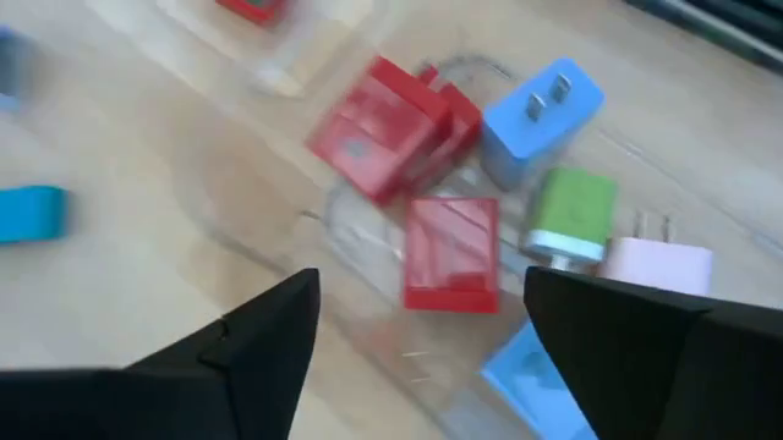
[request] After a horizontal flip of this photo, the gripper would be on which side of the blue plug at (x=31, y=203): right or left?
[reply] Left.
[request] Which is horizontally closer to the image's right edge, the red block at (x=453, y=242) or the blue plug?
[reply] The red block.
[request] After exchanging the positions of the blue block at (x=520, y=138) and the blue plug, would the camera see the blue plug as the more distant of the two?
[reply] No.
